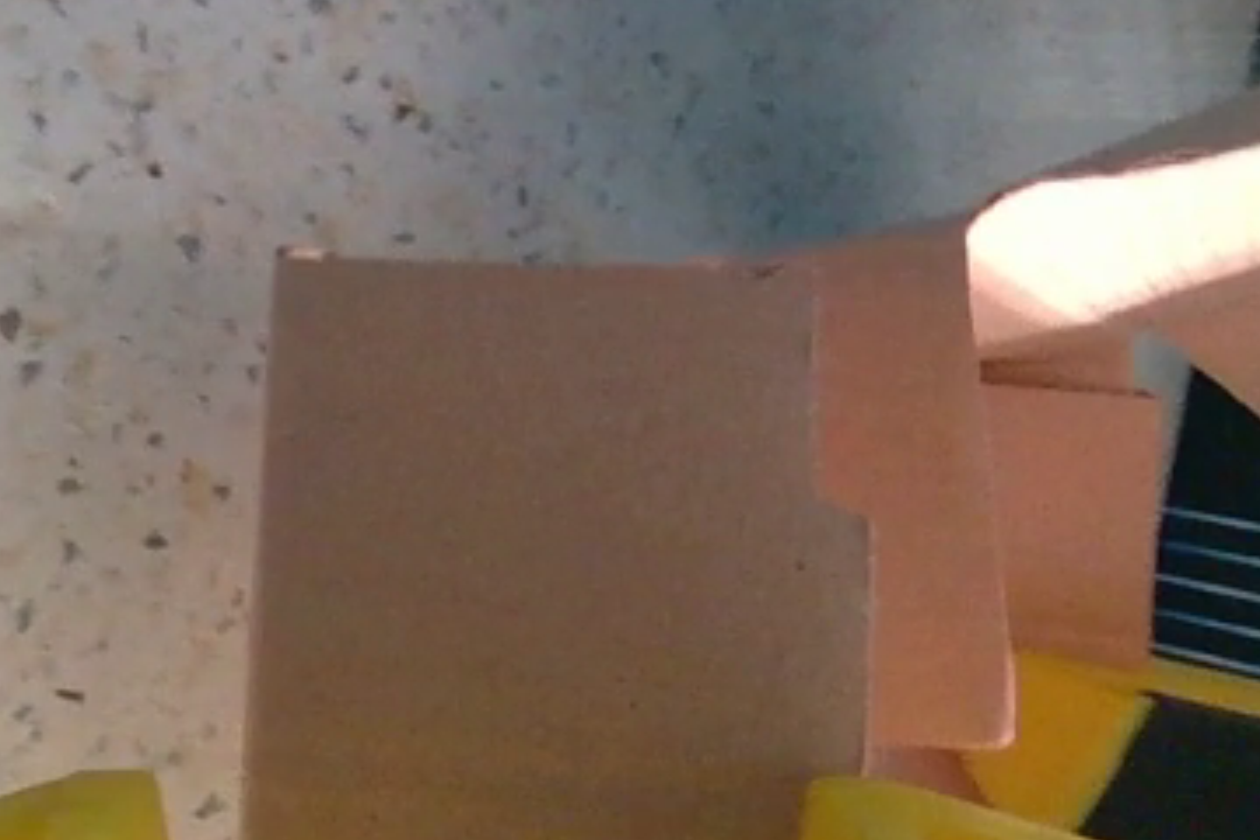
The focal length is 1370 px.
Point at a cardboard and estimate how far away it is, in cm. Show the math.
Position in the image: (558, 635)
Edges: (250, 715), (862, 743)
Size in pixels = √((862 − 250)² + (743 − 715)²) = 613 px
Real size ≈ 4.1 cm
Depth = focal length × real size ÷ size in pixels = 1370 × 4.1 ÷ 613 = 9.2 cm
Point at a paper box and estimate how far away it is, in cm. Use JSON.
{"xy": [638, 554], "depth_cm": 9.1}
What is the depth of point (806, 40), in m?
0.229
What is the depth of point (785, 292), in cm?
9.2
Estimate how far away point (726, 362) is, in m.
0.092
